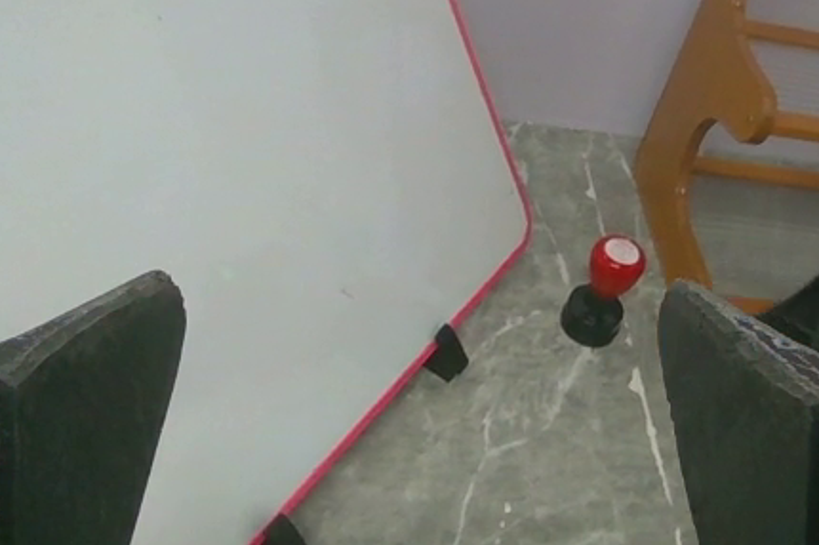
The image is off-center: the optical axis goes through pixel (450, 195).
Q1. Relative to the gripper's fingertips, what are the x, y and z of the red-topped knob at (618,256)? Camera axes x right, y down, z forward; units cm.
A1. (11.4, 2.1, 38.1)

